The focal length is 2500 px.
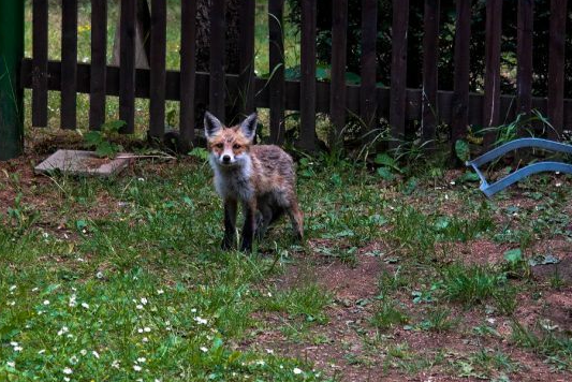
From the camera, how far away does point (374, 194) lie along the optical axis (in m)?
15.2

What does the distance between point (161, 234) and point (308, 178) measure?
277 centimetres

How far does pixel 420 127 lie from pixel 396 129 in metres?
0.23

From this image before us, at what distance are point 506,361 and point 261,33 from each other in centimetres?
1832

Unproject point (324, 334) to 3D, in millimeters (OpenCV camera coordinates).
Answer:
(165, 612, 10683)

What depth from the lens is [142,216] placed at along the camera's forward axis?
14.2 meters

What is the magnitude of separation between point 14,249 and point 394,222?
2.38m

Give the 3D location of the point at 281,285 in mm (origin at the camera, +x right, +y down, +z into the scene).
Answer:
(-21, 456, 11999)

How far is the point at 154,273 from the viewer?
12.2 metres

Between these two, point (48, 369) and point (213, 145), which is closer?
point (48, 369)

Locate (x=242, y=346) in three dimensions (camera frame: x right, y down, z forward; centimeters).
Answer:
(-18, 64, 1029)

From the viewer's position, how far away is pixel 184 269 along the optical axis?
40.4ft

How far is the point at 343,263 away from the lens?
12784 millimetres

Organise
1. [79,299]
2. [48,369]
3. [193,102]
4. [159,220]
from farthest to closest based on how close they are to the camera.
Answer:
[193,102], [159,220], [79,299], [48,369]

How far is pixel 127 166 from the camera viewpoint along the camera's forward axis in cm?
1650

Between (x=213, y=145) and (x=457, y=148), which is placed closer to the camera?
(x=213, y=145)

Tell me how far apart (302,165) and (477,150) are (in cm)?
115

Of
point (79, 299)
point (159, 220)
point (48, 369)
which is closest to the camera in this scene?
point (48, 369)

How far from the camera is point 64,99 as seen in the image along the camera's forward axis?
1691 cm

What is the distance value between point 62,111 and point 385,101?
2252 millimetres

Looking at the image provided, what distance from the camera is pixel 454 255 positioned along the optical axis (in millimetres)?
12965

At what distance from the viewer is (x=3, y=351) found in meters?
9.61

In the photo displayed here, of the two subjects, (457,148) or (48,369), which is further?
(457,148)
